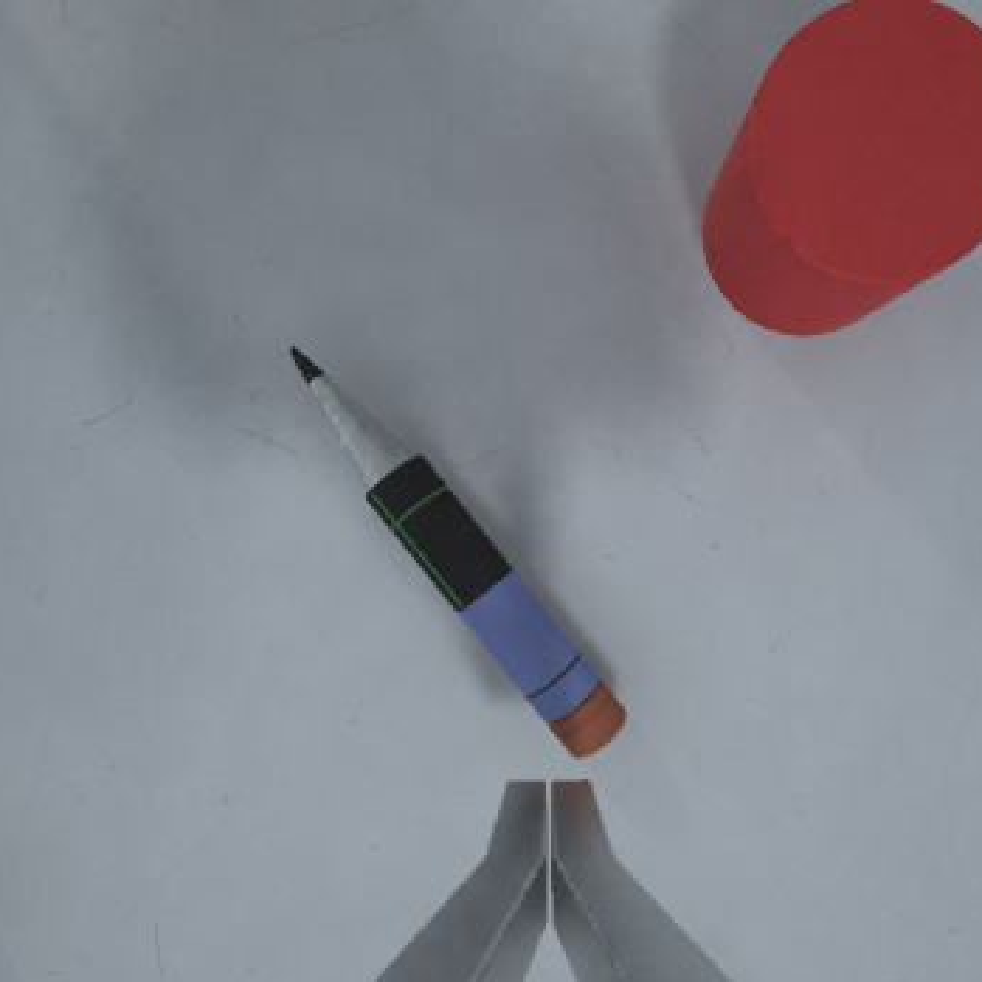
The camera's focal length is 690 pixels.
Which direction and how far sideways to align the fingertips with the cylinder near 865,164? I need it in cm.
Right: 5.4 centimeters
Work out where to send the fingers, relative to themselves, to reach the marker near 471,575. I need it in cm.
Left: 1.7 centimeters / up: 4.8 centimeters / forward: 1.1 centimeters
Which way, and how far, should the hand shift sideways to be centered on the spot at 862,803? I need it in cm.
Right: 7.7 centimeters
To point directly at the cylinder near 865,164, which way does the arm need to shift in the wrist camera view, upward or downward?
Up
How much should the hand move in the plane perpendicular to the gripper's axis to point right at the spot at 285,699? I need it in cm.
Left: 6.4 centimeters / up: 1.5 centimeters
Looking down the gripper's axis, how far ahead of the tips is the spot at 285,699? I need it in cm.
Roughly 2.9 centimeters
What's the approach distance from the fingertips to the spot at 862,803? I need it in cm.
Roughly 2.4 centimeters
